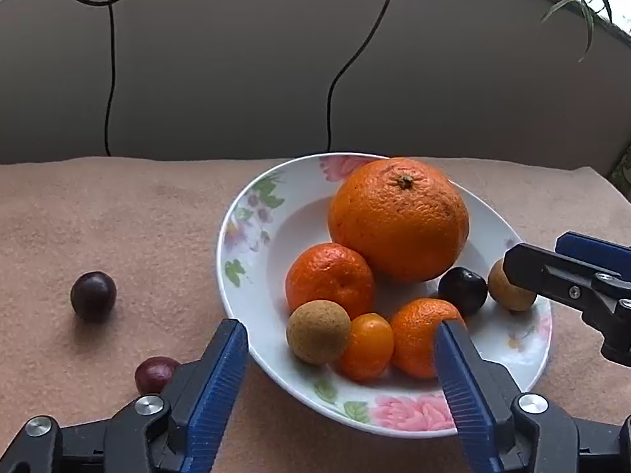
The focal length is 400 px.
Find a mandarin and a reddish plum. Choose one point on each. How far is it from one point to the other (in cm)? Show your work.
Mandarin: pixel (330, 279), depth ≈ 16.9 cm
Reddish plum: pixel (156, 374), depth ≈ 13.6 cm
Gap across the image ≈ 7.6 cm
Depth gap = 16.9 − 13.6 = 3.3 cm
Total distance = √(gap across the image² + depth gap²) = √(7.6² + 3.3²) = 8.3 cm
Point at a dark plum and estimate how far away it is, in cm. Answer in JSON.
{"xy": [93, 296], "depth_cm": 15.2}
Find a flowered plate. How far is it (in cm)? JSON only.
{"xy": [245, 241], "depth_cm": 18.8}
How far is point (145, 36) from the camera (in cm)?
30.4
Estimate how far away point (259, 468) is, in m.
0.135
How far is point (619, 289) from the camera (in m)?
0.112
